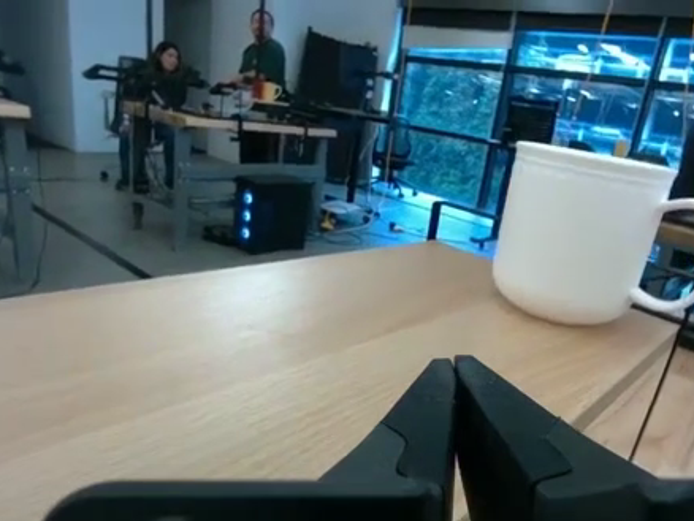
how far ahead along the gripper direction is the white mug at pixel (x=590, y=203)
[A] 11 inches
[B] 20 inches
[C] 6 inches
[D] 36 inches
C
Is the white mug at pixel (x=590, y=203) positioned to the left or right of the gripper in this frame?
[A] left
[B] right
B
